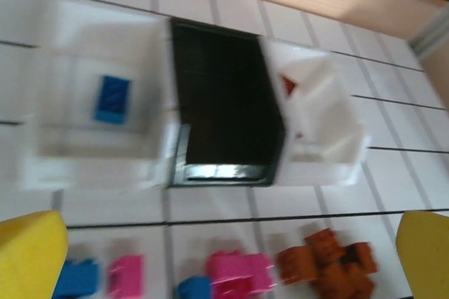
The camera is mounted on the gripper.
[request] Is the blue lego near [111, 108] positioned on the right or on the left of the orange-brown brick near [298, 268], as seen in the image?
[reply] left
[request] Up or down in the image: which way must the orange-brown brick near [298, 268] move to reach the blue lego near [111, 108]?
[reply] up
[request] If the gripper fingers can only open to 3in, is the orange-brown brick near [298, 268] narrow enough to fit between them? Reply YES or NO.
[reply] YES
